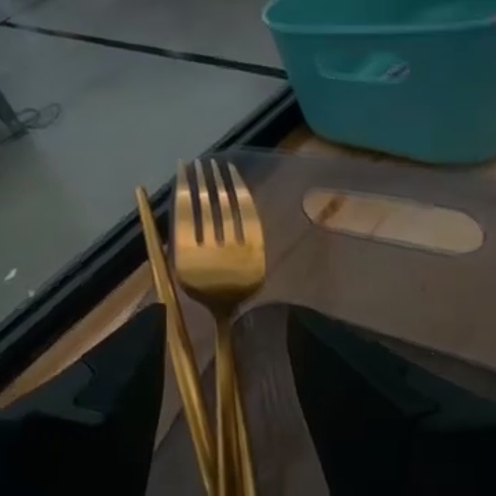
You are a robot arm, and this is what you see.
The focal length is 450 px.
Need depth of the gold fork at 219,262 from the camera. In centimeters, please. 12.4
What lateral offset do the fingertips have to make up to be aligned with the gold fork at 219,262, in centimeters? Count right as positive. -0.3
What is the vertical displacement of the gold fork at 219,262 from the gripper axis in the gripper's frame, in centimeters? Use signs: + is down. -1.0
